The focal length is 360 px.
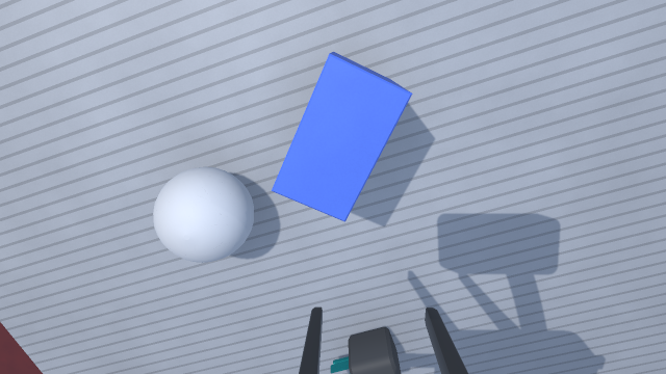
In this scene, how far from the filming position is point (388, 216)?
24.9 cm

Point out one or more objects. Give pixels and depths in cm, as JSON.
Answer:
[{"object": "charger", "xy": [369, 354], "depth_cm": 25.9}, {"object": "box", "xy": [340, 136], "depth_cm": 15.3}, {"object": "ball", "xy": [203, 214], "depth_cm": 19.1}]

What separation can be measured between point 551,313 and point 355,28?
0.832 ft

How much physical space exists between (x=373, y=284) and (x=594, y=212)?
0.160 metres

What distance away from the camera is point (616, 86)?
21.4 centimetres

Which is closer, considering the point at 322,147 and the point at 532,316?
the point at 322,147

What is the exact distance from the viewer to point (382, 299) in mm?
274

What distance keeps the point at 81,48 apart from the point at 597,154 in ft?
1.069

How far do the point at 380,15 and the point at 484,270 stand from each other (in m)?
0.190

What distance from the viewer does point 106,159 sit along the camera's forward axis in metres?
0.239

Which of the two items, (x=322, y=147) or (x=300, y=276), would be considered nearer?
(x=322, y=147)

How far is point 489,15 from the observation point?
202 millimetres

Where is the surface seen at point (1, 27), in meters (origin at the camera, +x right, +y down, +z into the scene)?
(-0.195, -0.094, 0.210)

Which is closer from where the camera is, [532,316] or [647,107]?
[647,107]

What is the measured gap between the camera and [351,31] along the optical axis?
206mm

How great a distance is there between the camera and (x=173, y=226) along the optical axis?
0.192 metres

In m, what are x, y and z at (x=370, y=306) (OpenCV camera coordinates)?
(0.029, 0.093, 0.277)

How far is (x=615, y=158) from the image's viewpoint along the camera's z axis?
0.230m
